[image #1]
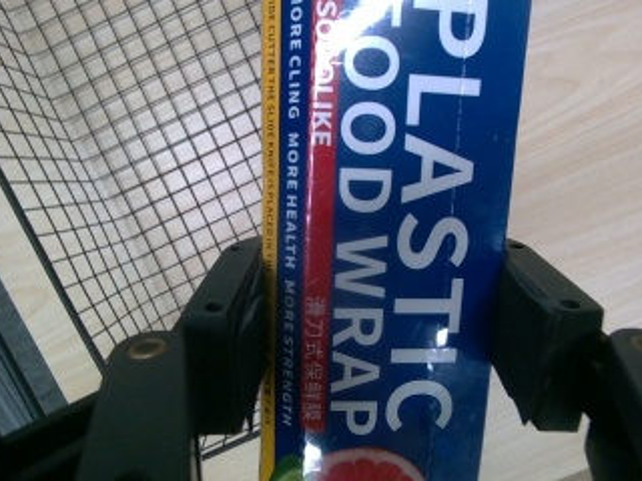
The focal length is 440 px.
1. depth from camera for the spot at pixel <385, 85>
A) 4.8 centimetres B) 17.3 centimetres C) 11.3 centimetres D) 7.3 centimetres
D)
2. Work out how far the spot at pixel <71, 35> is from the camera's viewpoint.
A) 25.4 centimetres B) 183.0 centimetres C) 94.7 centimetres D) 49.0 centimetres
A)
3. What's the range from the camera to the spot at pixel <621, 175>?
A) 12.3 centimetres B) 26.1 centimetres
B)
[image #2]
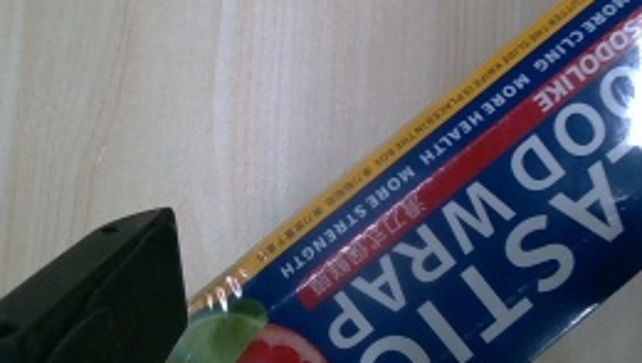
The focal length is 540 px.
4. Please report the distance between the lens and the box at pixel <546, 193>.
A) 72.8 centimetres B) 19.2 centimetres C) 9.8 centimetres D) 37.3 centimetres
C)
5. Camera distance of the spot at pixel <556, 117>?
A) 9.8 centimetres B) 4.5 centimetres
A)
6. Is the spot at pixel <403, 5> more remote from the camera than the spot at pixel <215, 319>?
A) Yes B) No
A)
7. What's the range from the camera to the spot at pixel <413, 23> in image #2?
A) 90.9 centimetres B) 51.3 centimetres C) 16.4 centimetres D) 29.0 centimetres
C)
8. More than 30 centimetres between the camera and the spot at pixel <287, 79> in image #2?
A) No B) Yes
A)
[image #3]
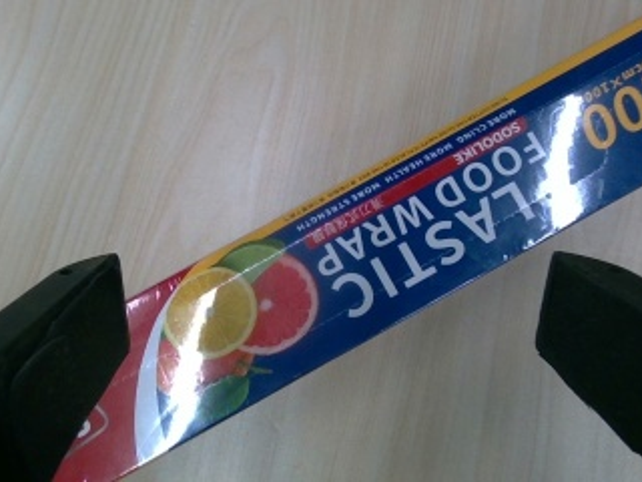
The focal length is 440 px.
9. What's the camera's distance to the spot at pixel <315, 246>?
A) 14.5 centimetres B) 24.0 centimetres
A)
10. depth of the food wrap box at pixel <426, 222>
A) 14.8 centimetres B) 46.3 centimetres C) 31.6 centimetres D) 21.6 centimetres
A)
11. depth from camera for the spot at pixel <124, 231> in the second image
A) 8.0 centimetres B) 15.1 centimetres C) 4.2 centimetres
A)
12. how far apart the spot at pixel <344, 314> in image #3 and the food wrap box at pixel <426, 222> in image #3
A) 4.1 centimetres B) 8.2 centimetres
A)
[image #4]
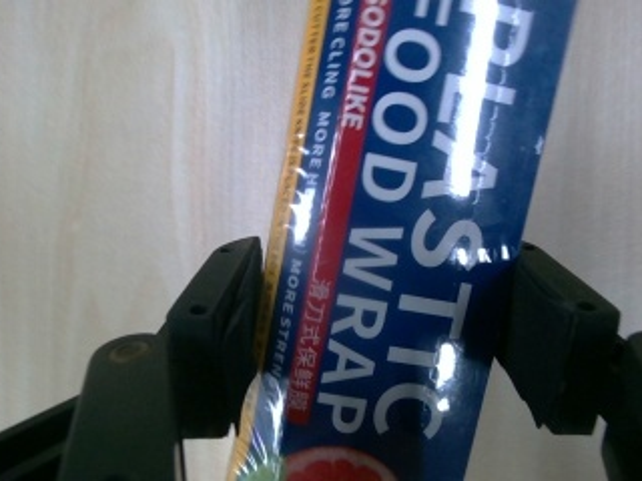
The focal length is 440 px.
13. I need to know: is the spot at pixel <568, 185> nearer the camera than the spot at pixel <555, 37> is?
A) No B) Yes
A)
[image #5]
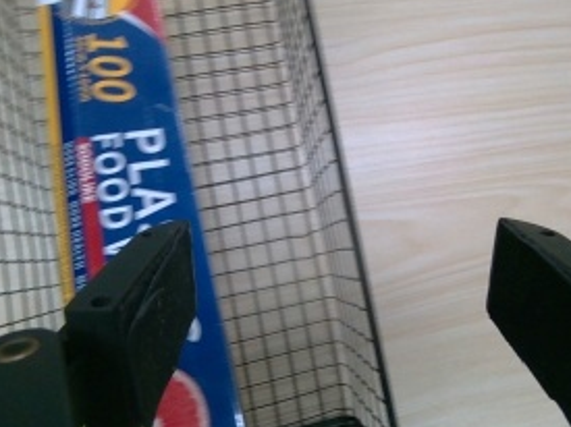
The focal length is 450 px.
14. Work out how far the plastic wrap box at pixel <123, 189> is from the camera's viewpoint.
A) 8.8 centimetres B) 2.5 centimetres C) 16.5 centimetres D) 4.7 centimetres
C)
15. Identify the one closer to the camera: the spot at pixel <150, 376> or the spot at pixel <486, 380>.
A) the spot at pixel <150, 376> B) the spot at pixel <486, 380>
A)
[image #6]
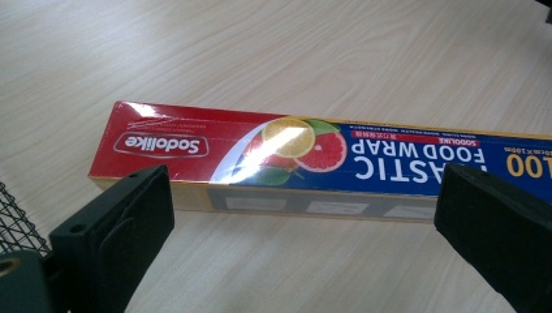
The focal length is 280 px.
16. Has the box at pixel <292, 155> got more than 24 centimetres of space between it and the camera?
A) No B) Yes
A)
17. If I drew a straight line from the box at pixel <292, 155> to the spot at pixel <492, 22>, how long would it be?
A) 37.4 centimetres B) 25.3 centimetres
A)
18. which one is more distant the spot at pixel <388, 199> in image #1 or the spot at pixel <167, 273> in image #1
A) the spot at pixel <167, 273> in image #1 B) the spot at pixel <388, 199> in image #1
A)
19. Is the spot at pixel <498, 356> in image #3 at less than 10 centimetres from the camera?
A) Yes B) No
B)
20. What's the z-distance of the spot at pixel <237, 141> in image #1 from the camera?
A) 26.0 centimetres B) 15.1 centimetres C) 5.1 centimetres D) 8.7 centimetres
A)
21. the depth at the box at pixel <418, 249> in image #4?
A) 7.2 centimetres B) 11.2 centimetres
A)
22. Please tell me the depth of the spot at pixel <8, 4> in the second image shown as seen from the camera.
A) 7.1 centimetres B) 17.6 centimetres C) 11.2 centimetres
B)
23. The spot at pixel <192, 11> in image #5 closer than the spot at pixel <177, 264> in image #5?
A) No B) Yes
A)
